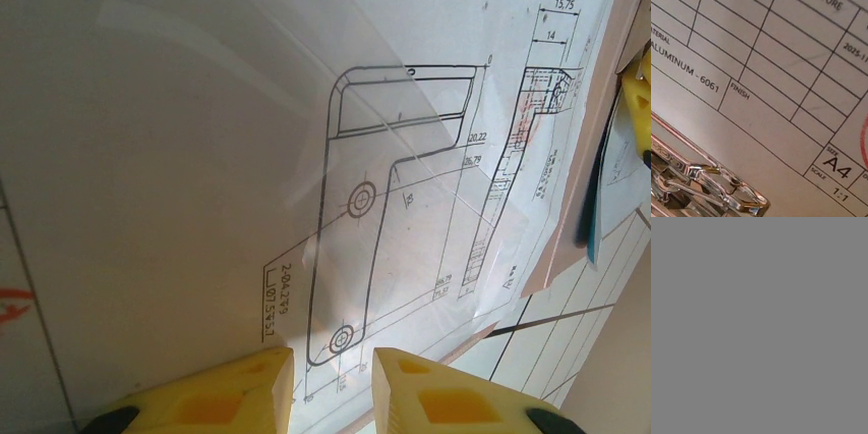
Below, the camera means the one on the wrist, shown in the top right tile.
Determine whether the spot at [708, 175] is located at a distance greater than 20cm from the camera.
no

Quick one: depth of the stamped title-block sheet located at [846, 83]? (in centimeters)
around 6.3cm

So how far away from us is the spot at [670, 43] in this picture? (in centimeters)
around 8.0cm

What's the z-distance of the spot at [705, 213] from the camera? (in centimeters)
around 10.1cm

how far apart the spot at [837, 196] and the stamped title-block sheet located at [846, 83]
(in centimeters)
around 2.6cm

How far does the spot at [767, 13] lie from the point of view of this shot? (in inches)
around 2.6in

